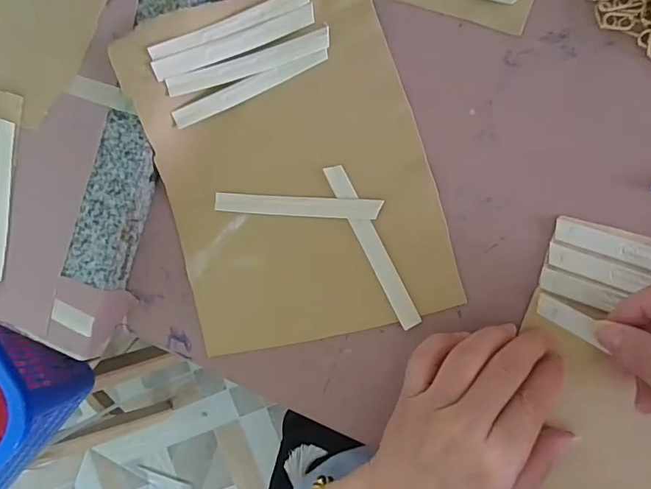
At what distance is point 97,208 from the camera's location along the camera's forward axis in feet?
1.063

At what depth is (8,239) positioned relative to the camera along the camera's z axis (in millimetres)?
339

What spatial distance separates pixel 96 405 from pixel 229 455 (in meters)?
0.344

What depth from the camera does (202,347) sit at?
0.333 meters

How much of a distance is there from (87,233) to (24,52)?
5.49 inches

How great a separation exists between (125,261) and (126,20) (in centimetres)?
16.7

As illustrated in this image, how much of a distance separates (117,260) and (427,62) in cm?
25.2

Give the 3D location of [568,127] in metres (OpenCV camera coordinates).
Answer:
(0.150, -0.072, 0.276)

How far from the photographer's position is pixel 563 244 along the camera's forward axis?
27.3cm

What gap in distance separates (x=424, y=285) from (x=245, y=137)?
0.160 m

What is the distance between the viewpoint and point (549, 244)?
10.84 inches

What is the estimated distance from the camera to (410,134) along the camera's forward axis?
0.297 metres

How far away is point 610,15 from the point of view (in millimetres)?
267

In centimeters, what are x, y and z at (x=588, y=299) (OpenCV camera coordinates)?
(15.6, 3.3, 26.5)

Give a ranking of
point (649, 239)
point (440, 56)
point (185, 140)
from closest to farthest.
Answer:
point (649, 239) < point (440, 56) < point (185, 140)

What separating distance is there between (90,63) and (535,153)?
1.007 feet

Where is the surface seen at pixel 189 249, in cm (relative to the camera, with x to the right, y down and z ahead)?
(-9.8, 0.3, 33.2)

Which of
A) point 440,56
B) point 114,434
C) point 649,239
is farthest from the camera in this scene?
point 114,434

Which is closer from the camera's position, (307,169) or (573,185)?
(573,185)

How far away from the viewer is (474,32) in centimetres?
28.7

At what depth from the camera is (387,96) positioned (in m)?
0.302

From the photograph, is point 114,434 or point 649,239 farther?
point 114,434
